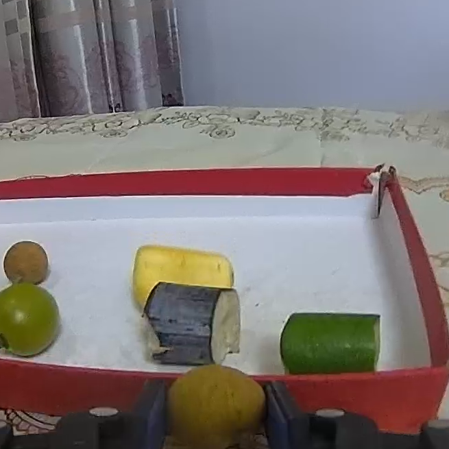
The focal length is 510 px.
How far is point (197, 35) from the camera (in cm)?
125.2
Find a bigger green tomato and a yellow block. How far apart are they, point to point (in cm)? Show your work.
Bigger green tomato: at (22, 319), depth ≈ 21.7 cm
Yellow block: at (182, 270), depth ≈ 24.6 cm
Gap across the image ≈ 7.4 cm
Depth gap = 24.6 - 21.7 = 2.9 cm
Total distance = sqrt(gap across the image^2 + depth gap^2) = sqrt(7.4^2 + 2.9^2) = 7.9 cm
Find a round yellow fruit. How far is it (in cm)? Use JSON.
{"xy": [216, 405], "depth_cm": 12.4}
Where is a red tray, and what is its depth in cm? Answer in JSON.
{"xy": [108, 376], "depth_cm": 16.8}
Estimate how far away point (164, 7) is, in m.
1.20
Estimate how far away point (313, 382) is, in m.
0.16
